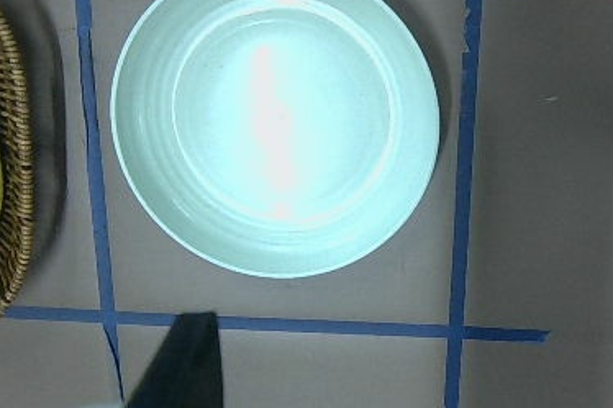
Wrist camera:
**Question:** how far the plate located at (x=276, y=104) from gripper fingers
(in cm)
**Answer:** 33.0 cm

